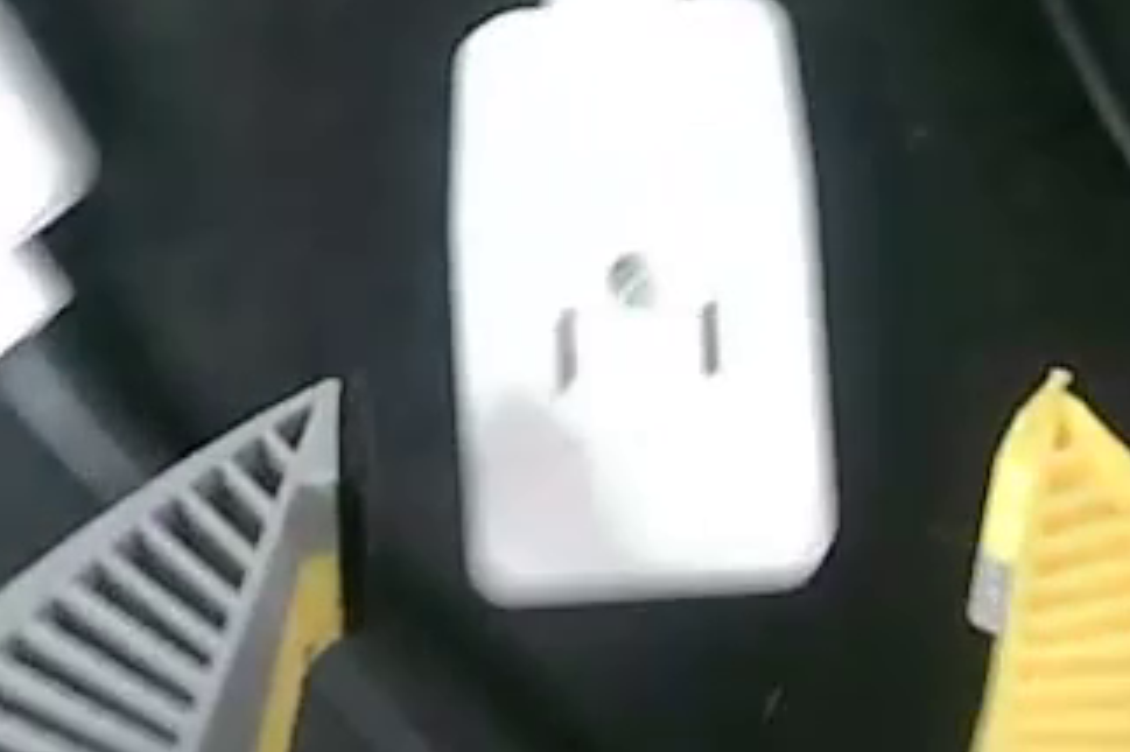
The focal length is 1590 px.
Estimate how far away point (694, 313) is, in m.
0.136
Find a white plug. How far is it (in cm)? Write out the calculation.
Position in the image: (631, 190)
Endpoints: (453, 272), (816, 250)
Apparent size = sqrt((816 - 453)^2 + (272 - 250)^2) = 364 px
Real size ≈ 3.1 cm
Distance from the camera = focal length * real size / apparent size = 1590 * 3.1 / 364 = 13.5 cm
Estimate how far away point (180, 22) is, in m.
0.159
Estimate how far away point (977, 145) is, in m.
0.155
